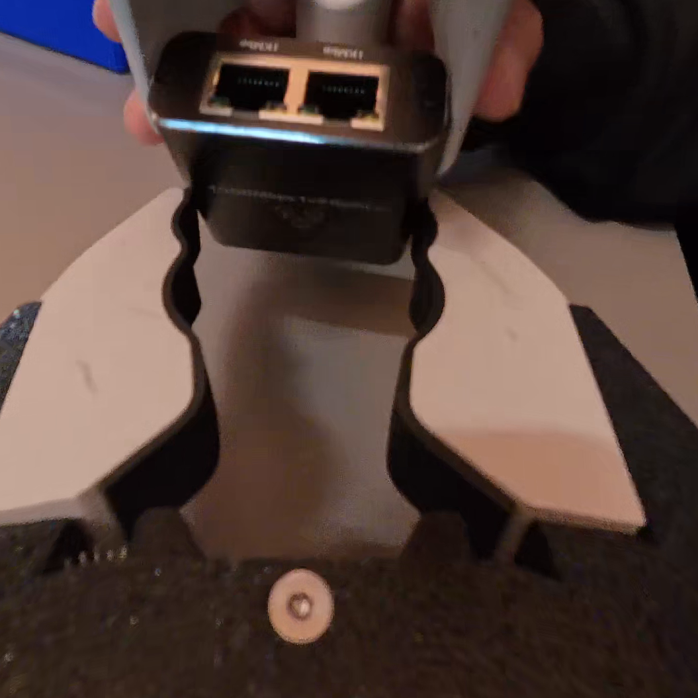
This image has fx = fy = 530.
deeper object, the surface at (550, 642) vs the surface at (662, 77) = the surface at (662, 77)
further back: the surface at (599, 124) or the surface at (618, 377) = the surface at (599, 124)
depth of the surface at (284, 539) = 16.3 cm
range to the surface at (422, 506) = 8.3 cm
